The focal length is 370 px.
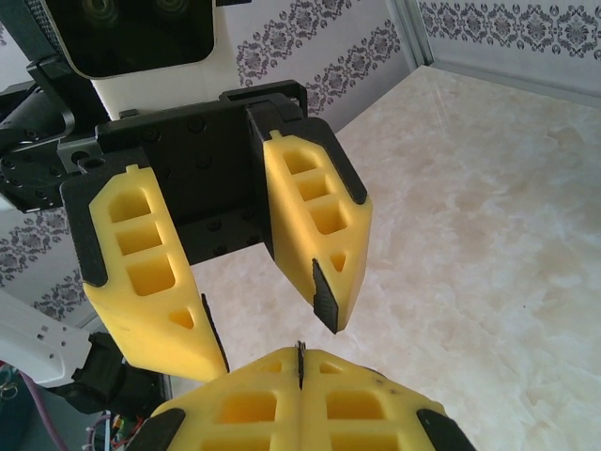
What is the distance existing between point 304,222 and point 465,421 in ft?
1.068

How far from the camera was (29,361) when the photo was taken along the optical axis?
41.6 centimetres

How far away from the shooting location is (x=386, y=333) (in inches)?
17.02

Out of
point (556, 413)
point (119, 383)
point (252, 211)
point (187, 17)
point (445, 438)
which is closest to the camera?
point (445, 438)

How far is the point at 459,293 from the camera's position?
41.6 cm

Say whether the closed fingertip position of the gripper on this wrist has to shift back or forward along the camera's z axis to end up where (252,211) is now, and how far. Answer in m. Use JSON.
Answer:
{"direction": "forward", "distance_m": 0.072}

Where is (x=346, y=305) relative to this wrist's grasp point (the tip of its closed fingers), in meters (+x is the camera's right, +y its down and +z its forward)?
(0.012, -0.014, 0.010)

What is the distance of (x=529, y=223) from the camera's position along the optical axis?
1.394 ft

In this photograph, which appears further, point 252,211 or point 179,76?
point 252,211

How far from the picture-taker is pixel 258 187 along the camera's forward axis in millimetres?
152

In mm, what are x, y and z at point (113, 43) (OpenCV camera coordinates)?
(-57, -56, 111)

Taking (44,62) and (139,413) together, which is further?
(139,413)

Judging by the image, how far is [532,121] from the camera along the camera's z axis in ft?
1.688

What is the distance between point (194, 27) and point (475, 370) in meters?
0.377

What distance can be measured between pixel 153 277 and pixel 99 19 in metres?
0.076

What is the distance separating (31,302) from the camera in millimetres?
747

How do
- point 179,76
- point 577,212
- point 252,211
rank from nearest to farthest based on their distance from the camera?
point 179,76 → point 252,211 → point 577,212

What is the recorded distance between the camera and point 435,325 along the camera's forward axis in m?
0.408

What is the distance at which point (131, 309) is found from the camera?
0.300ft

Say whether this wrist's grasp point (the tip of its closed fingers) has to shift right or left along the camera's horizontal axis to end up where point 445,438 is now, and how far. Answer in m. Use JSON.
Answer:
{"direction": "right", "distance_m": 0.021}

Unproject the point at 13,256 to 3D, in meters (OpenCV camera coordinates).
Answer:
(-0.544, 0.052, 0.691)

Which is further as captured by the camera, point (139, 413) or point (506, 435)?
point (139, 413)

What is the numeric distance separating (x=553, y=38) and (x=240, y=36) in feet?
1.595

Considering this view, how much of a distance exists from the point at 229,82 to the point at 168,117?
0.033 m

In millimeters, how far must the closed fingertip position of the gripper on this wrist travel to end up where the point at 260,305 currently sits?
482

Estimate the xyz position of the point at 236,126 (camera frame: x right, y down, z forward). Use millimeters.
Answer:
(-25, -39, 141)

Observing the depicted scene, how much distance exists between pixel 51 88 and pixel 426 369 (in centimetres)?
39.1
